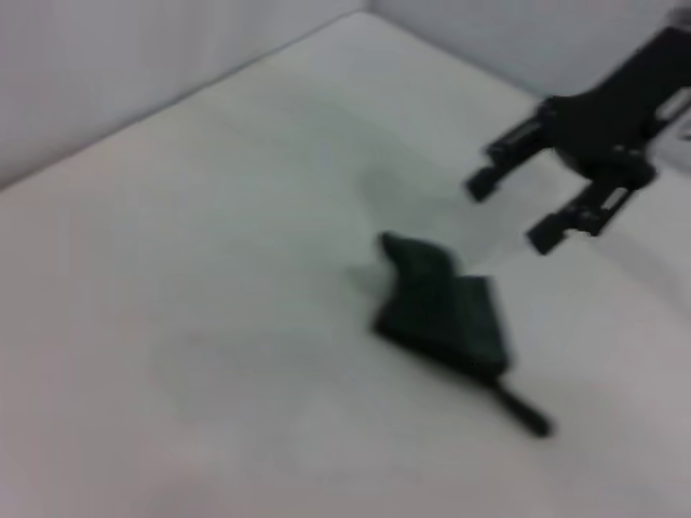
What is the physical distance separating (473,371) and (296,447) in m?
0.134

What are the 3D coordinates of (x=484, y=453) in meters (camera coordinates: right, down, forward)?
(0.089, 0.117, 0.404)

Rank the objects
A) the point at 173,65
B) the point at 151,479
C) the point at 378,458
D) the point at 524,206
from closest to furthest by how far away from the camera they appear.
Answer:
the point at 151,479 < the point at 378,458 < the point at 173,65 < the point at 524,206

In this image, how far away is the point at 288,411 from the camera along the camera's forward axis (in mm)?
383

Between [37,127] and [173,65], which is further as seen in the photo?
[173,65]

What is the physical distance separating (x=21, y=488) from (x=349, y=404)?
180 millimetres

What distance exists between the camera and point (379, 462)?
37.7 centimetres

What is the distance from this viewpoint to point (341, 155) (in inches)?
23.32

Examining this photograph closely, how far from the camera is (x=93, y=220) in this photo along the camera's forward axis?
0.445 metres

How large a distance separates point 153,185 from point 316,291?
5.81 inches

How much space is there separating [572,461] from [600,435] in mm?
36

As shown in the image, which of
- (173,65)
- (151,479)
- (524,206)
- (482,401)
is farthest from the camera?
(524,206)

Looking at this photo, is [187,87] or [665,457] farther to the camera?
[187,87]

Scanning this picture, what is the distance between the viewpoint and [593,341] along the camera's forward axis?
1.678 feet

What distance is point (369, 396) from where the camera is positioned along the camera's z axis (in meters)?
0.408

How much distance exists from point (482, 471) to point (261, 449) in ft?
0.439

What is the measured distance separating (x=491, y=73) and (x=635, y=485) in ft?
1.808

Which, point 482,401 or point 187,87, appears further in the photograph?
point 187,87

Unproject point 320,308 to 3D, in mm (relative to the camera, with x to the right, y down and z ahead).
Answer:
(-13, 31, 450)

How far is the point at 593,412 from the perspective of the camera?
0.456 m

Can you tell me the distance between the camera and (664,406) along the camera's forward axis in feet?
1.587

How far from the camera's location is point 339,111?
64.8cm

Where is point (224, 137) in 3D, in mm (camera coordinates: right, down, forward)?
(-97, -106, 559)
